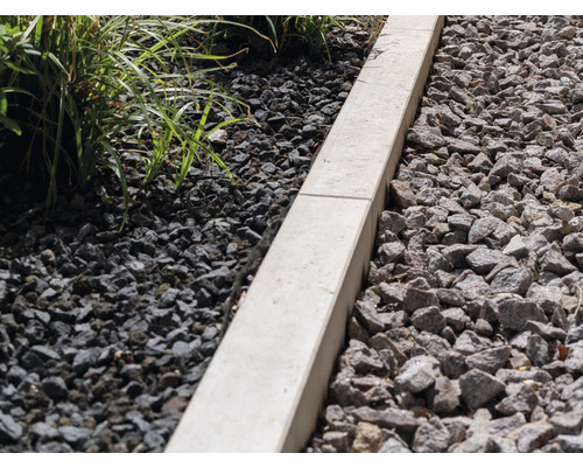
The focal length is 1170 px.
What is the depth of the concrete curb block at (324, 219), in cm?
106.1
